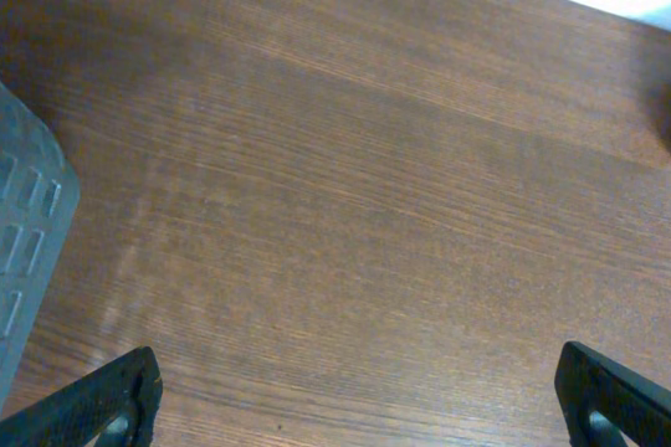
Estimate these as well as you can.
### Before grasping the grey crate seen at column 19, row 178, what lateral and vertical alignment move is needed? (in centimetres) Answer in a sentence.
You'd go 18.3 centimetres to the left and 0.1 centimetres up.

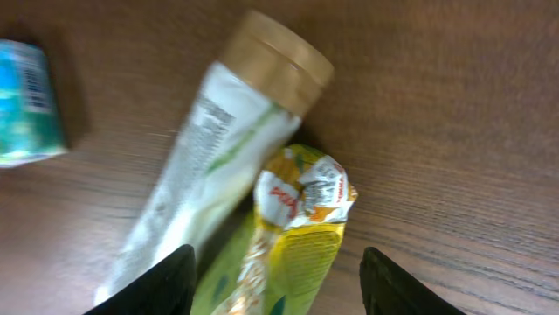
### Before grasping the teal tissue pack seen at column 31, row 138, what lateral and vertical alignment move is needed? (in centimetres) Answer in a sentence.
You'd go 15.7 centimetres to the left and 0.7 centimetres up.

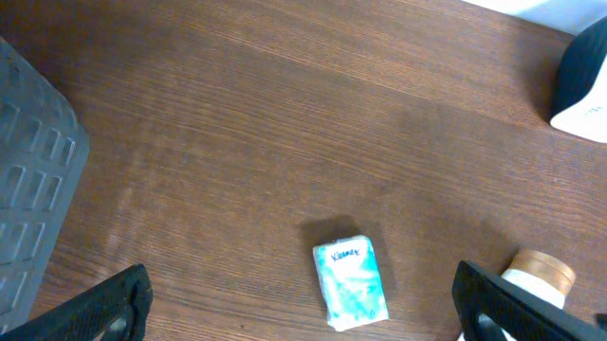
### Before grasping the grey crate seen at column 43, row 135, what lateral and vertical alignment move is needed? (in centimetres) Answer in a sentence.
You'd go 18.3 centimetres to the left and 0.1 centimetres up.

